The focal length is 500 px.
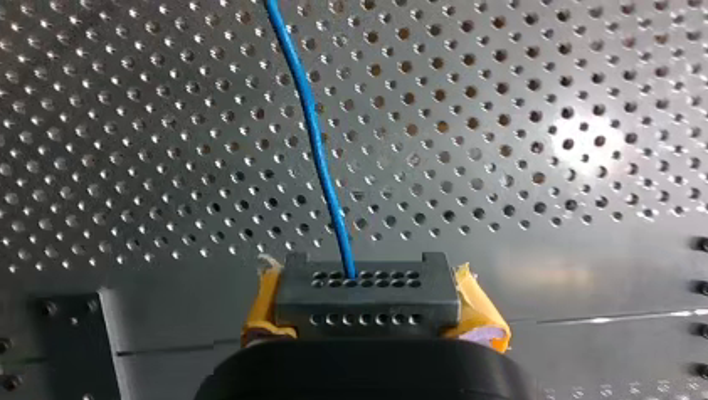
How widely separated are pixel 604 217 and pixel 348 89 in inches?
7.47

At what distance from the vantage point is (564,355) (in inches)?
13.89

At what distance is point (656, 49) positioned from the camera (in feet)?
1.052

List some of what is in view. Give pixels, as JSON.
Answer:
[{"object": "blue cable", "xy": [320, 157]}]

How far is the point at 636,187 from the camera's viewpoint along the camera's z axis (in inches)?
13.14

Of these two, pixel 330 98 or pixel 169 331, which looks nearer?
pixel 330 98

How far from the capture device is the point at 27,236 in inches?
14.13

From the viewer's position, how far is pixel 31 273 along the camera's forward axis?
0.363 metres

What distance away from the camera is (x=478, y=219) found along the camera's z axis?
34.3 centimetres

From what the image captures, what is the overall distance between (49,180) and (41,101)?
0.054 m

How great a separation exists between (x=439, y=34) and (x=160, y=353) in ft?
0.970

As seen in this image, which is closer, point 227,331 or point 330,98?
point 330,98

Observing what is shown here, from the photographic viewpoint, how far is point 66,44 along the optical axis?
338mm

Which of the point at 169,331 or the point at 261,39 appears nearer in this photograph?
the point at 261,39

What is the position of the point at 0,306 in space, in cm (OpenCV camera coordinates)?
(-25.7, 7.8, 36.8)

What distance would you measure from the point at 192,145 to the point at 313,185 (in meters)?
0.086

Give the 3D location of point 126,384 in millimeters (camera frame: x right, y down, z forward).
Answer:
(-168, 136, 373)

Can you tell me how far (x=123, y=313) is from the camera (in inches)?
14.37
